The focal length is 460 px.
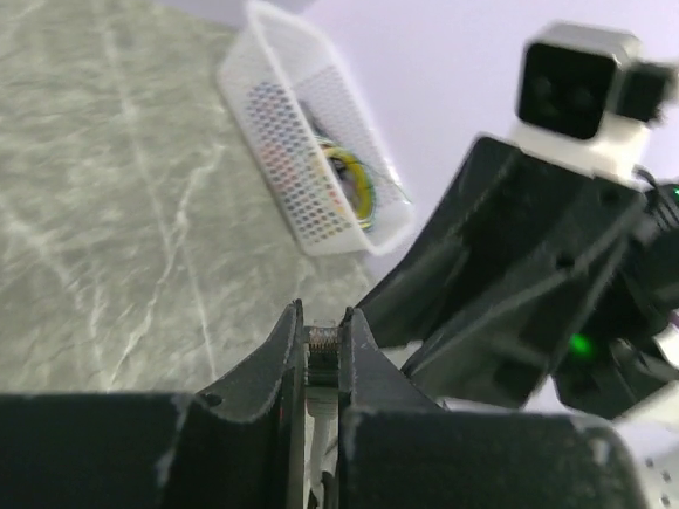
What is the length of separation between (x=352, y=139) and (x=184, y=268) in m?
0.433

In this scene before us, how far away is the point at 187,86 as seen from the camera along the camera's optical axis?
1.814ft

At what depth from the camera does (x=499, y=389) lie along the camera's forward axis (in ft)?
0.603

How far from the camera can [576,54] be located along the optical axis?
18.5 centimetres

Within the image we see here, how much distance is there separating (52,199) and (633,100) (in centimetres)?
37.3

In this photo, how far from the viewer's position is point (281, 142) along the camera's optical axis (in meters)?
0.577

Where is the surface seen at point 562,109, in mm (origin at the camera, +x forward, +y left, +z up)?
(200, -99, 64)

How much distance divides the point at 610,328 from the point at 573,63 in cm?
15.2

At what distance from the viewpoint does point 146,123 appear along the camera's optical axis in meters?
0.465

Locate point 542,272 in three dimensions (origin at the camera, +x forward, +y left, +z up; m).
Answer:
(0.164, -0.074, -0.006)

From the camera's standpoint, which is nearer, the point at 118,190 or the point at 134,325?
the point at 134,325

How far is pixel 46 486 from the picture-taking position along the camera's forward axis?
0.030 m

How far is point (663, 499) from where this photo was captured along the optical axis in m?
0.413

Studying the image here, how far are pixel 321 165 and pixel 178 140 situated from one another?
161 millimetres

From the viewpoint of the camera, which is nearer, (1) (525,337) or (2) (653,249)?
(1) (525,337)

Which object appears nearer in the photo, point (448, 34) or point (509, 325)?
point (509, 325)

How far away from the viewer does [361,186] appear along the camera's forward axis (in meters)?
0.733

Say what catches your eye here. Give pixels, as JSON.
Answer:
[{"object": "small clear plug", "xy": [323, 344]}]
